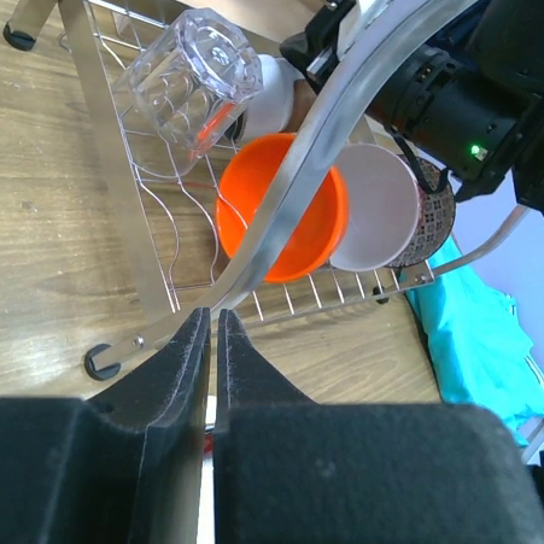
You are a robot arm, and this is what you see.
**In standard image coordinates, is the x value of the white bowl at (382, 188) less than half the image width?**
no

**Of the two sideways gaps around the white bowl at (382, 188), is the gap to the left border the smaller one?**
no

